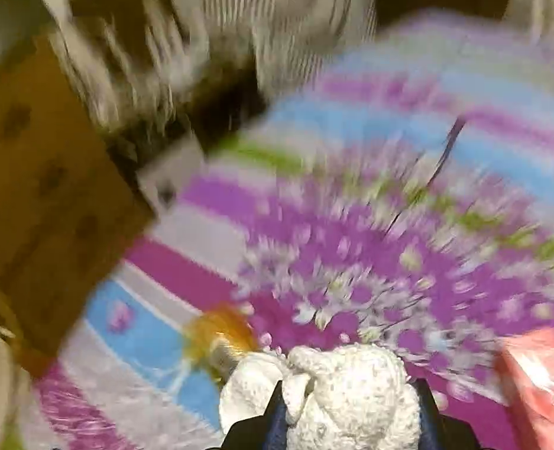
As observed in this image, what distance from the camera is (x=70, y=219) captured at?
0.888m

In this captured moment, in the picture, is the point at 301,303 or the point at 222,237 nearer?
the point at 301,303

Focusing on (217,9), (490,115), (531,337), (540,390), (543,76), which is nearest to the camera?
(540,390)

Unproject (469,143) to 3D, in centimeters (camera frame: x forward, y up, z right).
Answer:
(44.4, 12.4, 25.7)

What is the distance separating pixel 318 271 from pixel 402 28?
83.7cm

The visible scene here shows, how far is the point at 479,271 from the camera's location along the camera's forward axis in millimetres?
308

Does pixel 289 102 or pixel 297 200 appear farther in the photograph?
pixel 289 102

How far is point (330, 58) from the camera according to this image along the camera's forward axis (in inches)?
56.82

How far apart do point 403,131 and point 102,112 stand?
967 millimetres

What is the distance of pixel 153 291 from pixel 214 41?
105.0 centimetres

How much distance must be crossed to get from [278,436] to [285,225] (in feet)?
1.084

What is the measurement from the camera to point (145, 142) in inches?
40.20

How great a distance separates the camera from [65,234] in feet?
2.900

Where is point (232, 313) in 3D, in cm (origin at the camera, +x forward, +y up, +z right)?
(32.6, -8.0, -4.2)

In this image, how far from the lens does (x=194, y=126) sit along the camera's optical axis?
108.3cm

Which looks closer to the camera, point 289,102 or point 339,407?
point 339,407

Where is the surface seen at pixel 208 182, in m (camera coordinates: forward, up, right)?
(0.508, 0.062, -0.098)

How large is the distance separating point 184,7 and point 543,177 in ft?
4.157

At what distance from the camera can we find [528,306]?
26.9 cm

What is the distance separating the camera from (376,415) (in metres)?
0.088

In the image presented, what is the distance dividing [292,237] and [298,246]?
0.016 meters

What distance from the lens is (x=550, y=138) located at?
16.80 inches

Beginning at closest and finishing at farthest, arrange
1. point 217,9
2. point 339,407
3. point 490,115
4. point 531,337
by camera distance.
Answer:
point 339,407
point 531,337
point 490,115
point 217,9
